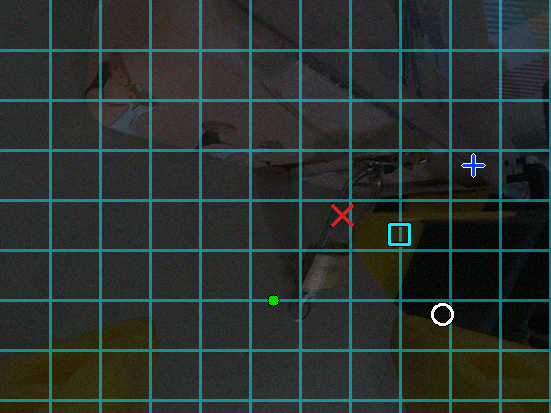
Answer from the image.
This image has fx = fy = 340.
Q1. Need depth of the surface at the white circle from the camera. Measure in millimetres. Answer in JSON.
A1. {"estimate_mm": 125}

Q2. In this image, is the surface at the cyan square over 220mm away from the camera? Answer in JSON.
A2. {"estimate": false}

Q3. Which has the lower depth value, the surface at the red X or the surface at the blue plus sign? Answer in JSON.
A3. {"estimate": "surface at the blue plus sign"}

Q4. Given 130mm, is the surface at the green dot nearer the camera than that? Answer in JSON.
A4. {"estimate": false}

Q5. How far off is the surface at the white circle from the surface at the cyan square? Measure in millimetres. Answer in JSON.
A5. {"estimate_mm": 33}

